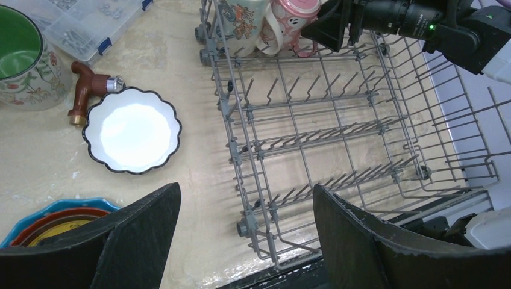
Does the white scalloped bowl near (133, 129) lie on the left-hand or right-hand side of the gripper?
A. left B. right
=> A
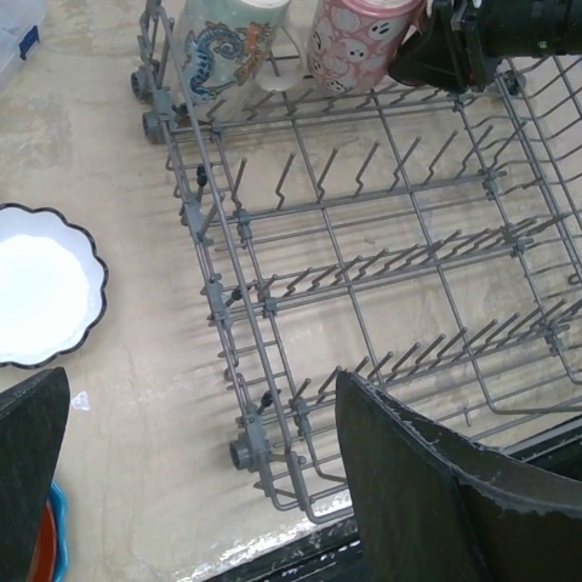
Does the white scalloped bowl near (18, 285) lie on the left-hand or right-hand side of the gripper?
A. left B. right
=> A
